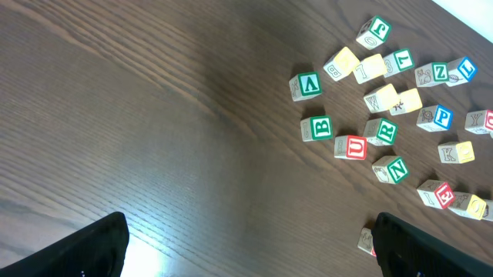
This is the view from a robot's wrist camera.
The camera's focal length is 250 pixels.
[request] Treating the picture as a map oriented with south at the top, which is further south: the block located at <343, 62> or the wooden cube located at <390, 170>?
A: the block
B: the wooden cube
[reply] A
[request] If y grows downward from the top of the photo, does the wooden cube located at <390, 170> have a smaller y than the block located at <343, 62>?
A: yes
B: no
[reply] B
